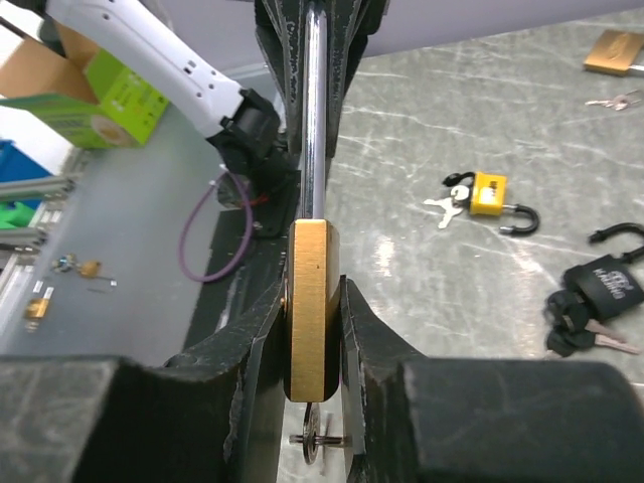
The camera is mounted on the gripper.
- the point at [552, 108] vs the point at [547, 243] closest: the point at [547, 243]
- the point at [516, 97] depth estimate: 53.7 cm
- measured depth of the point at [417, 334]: 43.1 cm
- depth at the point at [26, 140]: 179.9 cm
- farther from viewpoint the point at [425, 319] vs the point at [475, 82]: the point at [475, 82]
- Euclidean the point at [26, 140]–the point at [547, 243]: 217.8 cm
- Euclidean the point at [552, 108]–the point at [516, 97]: 5.0 cm
